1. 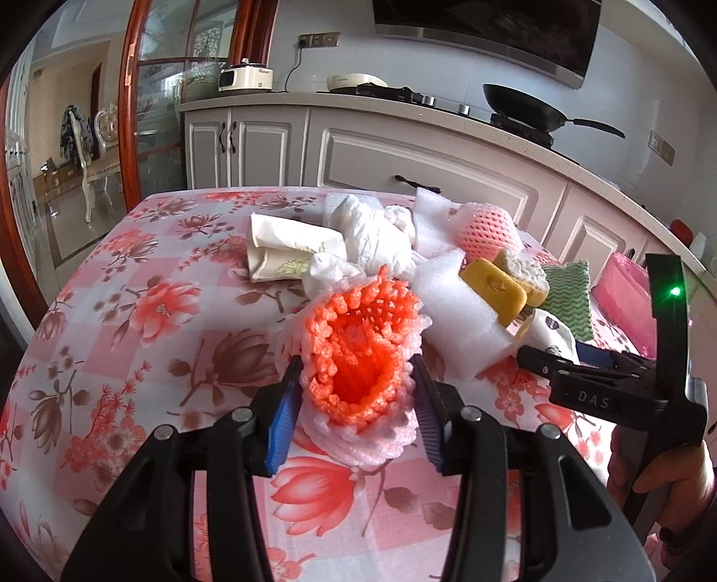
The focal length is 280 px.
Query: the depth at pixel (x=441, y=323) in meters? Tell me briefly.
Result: The depth is 0.198 metres.
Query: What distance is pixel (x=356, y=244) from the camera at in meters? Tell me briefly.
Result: The depth is 0.252 metres.
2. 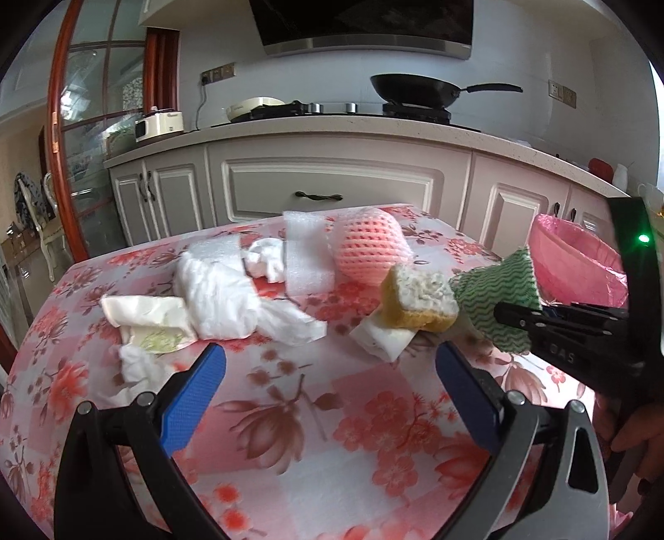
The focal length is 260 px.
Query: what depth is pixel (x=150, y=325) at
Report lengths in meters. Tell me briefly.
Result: That's 0.179 metres.
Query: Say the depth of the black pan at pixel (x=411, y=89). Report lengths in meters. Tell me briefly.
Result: Roughly 0.578 metres.
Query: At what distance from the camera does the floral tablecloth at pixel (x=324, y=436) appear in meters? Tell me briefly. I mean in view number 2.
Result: The camera is 0.147 metres from the floral tablecloth at pixel (x=324, y=436).
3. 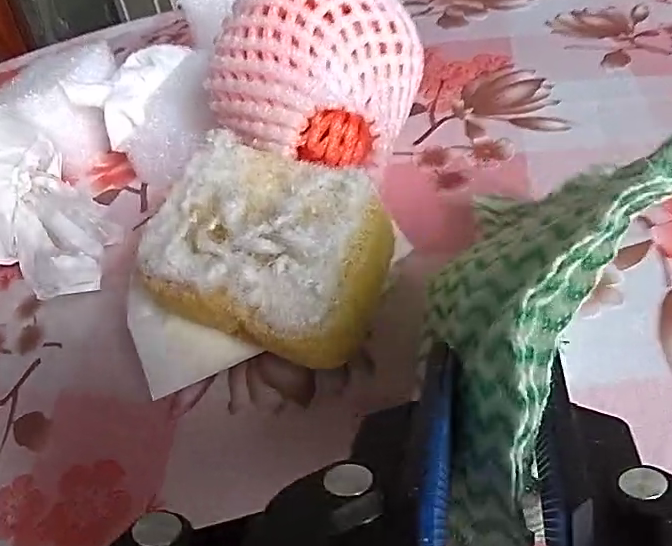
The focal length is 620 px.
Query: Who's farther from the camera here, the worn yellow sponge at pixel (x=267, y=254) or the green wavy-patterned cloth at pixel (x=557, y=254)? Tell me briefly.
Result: The worn yellow sponge, I'd say.
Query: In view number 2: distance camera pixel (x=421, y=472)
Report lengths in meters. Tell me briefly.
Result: Roughly 0.120 metres.
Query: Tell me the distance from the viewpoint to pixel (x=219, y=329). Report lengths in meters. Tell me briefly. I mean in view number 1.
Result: 0.202 metres, roughly.
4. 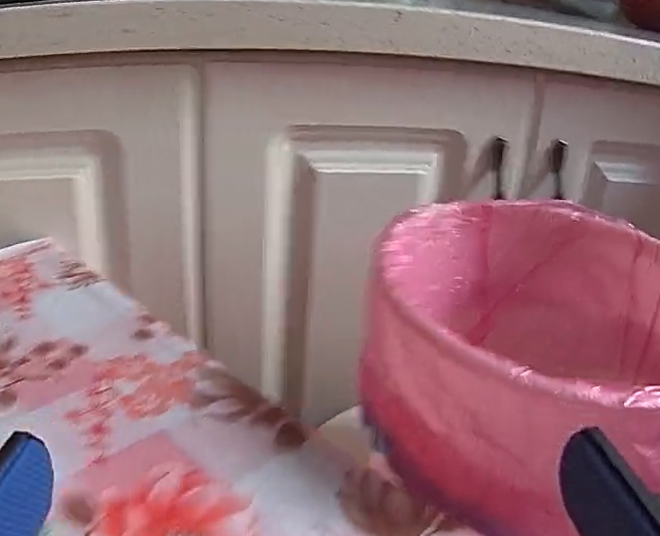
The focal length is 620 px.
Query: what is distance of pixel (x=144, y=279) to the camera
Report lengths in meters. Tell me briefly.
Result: 0.537 metres or so.
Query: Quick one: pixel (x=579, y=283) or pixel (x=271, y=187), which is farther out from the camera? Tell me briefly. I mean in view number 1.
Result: It would be pixel (x=271, y=187).
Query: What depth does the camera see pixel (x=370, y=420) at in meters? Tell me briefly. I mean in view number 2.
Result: Estimated at 0.157 metres.
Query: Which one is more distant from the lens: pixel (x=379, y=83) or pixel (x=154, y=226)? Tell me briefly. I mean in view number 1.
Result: It's pixel (x=379, y=83).
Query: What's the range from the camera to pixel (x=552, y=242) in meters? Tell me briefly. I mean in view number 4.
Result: It's roughly 0.447 metres from the lens.
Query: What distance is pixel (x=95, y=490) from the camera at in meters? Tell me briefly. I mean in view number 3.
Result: Approximately 0.177 metres.
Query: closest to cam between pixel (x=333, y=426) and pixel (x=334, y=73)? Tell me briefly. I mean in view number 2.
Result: Pixel (x=333, y=426), it seems.
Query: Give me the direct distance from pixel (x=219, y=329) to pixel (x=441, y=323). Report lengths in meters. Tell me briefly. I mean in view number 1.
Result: About 0.173 metres apart.
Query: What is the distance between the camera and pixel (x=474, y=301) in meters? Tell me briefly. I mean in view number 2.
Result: Roughly 0.210 metres from the viewpoint.
